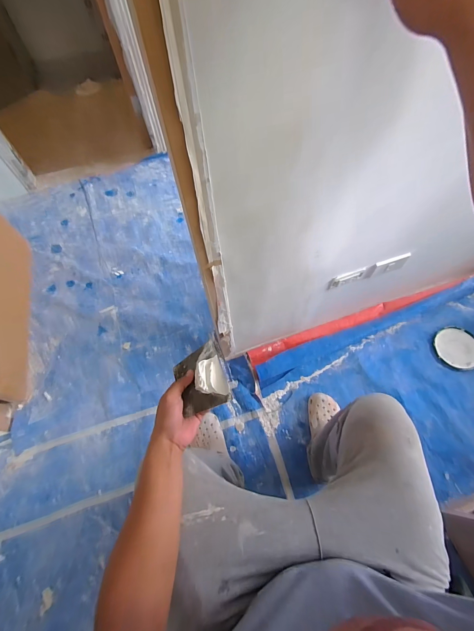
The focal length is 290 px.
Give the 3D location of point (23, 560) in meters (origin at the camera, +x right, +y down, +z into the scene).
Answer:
(-0.626, 0.717, 0.836)

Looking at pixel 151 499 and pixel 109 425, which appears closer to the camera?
pixel 151 499

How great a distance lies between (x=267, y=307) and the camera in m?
0.873

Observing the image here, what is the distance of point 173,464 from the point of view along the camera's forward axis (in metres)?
0.464

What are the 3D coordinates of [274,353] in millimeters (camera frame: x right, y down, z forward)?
(144, 146, 1091)

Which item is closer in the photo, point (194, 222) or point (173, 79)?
point (173, 79)

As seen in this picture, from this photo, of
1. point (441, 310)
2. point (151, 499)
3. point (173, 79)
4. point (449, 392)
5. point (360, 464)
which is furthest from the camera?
point (441, 310)

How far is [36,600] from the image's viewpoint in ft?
2.604

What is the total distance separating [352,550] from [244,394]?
1.972 feet

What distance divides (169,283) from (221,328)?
20.37 inches

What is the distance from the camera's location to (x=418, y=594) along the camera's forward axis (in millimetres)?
281

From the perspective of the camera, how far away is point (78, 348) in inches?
44.63

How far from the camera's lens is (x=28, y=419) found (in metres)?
0.995

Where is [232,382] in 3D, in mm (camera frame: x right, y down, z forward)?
(-16, 245, 1048)

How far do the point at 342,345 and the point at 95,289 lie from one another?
1063 millimetres

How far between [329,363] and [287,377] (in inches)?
6.85

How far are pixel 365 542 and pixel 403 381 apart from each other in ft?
2.371

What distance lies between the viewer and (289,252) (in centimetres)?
65.2

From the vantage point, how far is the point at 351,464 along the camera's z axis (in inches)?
19.85

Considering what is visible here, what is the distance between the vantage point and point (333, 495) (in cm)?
47.9

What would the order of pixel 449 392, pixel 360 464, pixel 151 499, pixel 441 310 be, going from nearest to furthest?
1. pixel 151 499
2. pixel 360 464
3. pixel 449 392
4. pixel 441 310

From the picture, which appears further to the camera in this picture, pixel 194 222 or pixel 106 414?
pixel 106 414

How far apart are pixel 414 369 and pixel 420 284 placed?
1.051 feet
